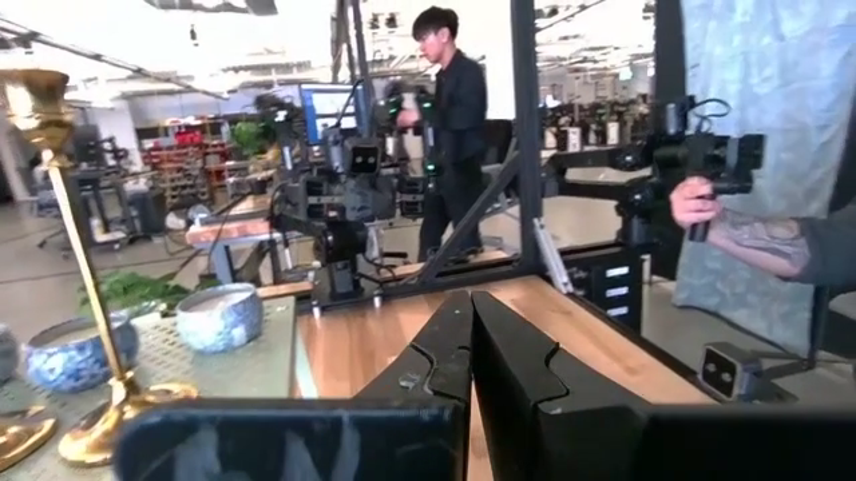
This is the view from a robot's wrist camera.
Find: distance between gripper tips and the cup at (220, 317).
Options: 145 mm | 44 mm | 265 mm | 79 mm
265 mm
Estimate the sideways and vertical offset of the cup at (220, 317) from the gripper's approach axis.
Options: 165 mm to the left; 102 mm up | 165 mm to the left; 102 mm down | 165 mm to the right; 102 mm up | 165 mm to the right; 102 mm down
165 mm to the left; 102 mm down
